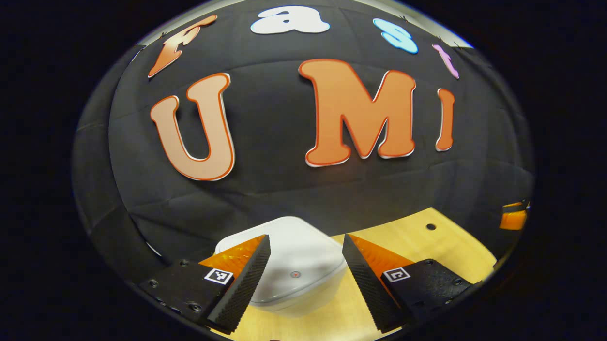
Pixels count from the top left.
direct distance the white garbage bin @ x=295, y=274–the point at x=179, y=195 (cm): 54.2
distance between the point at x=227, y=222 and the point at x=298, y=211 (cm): 29.6
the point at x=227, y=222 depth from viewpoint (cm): 54.4
